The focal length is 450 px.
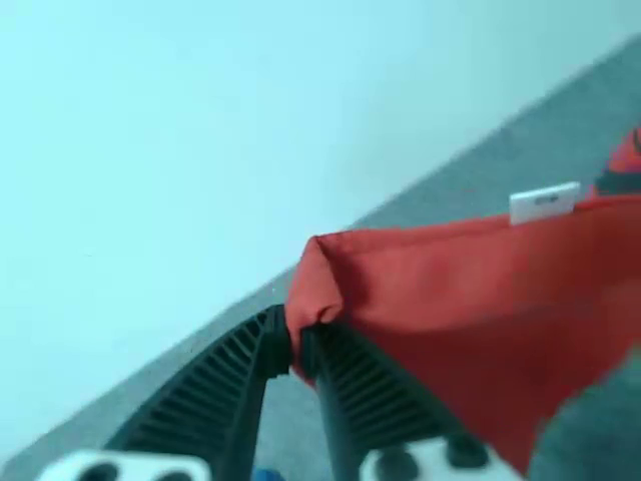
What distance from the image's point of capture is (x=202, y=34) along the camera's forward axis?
1.251 ft

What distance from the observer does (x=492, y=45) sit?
1.553 ft

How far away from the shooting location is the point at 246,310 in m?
0.541

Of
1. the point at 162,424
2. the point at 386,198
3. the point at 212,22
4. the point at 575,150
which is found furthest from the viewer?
the point at 386,198

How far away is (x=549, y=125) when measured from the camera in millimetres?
500

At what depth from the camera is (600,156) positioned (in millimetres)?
448

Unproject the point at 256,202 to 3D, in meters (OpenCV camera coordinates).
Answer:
(-0.068, -0.043, 0.498)

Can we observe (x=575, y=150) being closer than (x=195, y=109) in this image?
No

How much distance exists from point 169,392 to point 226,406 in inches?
0.50

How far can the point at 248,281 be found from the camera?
0.562 meters

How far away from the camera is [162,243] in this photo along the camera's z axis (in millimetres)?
487

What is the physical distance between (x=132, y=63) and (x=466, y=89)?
0.339 meters

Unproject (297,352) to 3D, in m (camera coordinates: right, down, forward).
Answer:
(-0.006, 0.030, 0.124)

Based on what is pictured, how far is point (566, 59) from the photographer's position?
510 mm

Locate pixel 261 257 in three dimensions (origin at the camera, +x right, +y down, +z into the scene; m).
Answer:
(-0.069, 0.018, 0.547)

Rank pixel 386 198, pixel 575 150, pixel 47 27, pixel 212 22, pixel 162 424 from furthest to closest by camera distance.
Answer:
pixel 386 198, pixel 575 150, pixel 212 22, pixel 47 27, pixel 162 424

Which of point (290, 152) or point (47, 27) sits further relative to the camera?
point (290, 152)

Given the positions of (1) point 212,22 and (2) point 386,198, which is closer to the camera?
(1) point 212,22

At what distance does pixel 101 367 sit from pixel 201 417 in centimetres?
54.8

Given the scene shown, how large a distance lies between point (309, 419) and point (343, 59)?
33.9 centimetres

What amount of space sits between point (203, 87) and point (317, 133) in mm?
126

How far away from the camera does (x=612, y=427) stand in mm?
314

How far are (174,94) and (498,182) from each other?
1.103 ft
